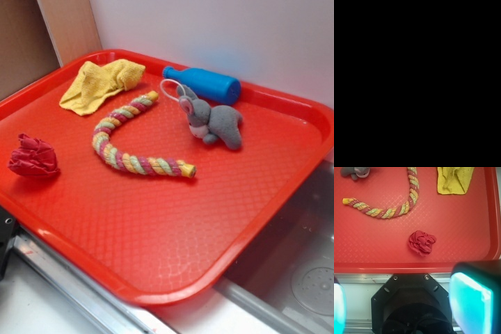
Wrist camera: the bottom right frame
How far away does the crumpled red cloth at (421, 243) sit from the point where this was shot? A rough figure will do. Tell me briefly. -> 10 inches from the camera.
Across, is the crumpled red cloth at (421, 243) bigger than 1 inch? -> Yes.
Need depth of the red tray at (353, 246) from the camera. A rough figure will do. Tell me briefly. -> It's 11 inches away.
